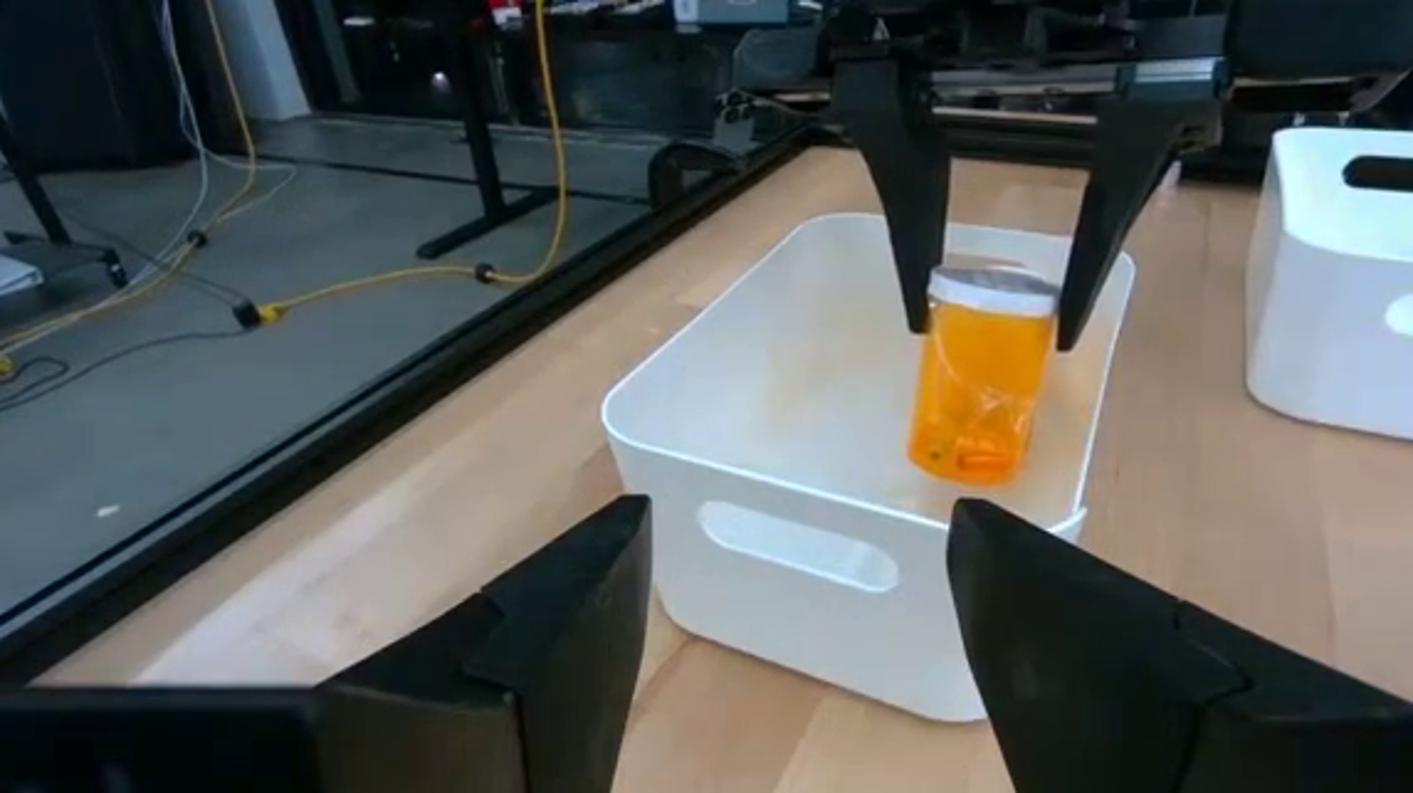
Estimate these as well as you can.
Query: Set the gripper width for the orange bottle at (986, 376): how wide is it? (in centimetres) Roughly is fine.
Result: ~4 centimetres.
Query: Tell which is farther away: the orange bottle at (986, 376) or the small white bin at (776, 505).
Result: The orange bottle.
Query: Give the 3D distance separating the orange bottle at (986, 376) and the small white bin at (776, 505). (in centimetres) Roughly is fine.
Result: ~9 centimetres.
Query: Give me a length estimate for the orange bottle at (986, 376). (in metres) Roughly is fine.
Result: ~0.07 metres.
